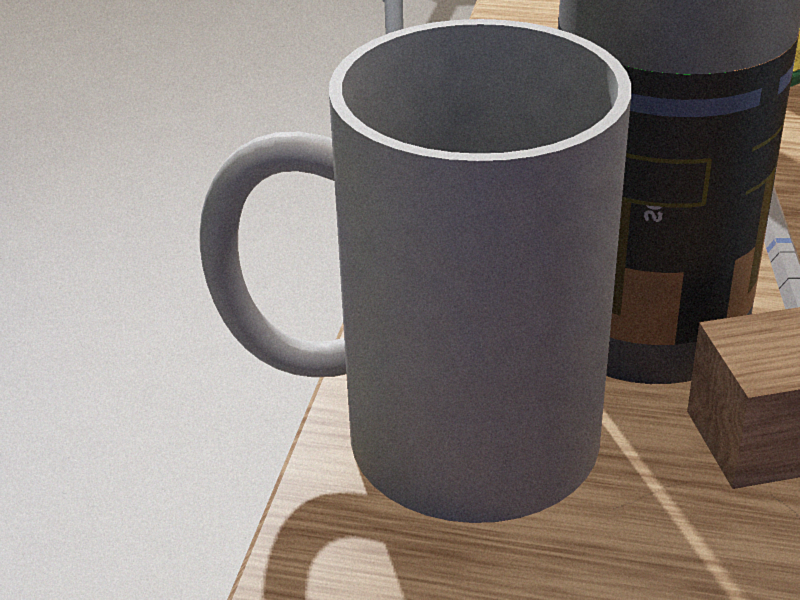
Straight-line distance, the point at (681, 259) to the mug at (456, 259): 0.093 metres.
Between the point at (549, 240) and the point at (96, 43), the lens is nearest to the point at (549, 240).
In this image, the depth of the mug at (456, 259) is roughly 0.303 metres.
The additional distance from the camera to the point at (52, 353), beyond the point at (426, 360), is 1.298 metres.
The range from the camera to the point at (334, 290) is 1.712 metres.
The estimated distance from the point at (549, 240) to the point at (334, 290) is 1.414 metres.
The camera sees the point at (369, 367) at a depth of 0.339 metres.
The distance of the point at (52, 353) from the point at (426, 360) is about 1.368 metres.
